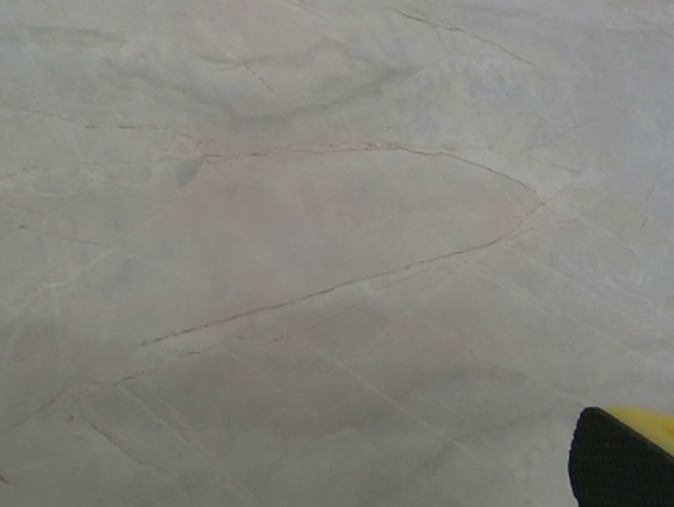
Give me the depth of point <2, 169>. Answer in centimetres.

16.2 cm

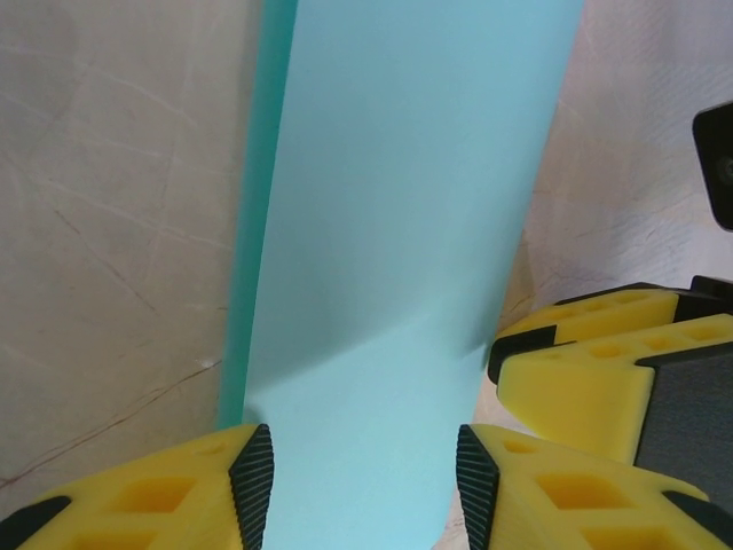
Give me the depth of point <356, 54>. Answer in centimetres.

8.7 cm

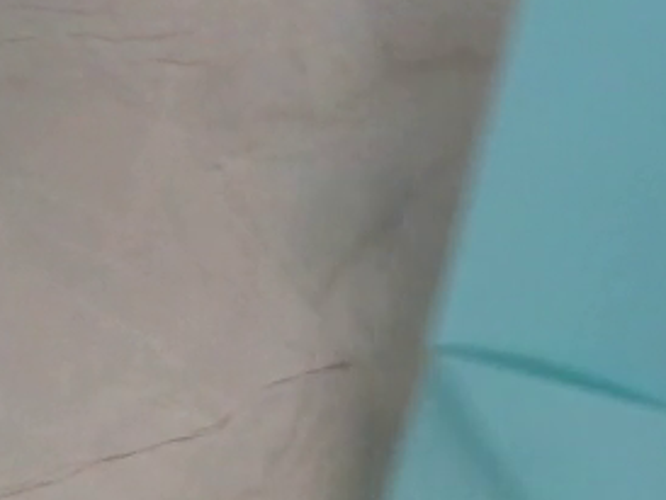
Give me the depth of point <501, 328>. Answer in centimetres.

20.4 cm

